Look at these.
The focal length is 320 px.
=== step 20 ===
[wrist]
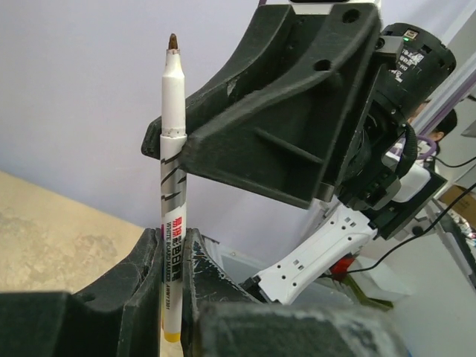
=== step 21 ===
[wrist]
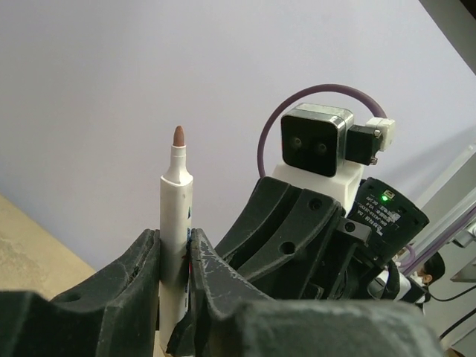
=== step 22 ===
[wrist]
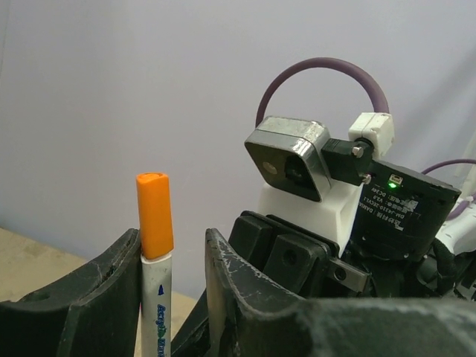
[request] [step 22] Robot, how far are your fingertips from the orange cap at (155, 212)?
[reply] 0.032 m
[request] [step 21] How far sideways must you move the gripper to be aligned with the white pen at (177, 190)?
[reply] right by 0.002 m
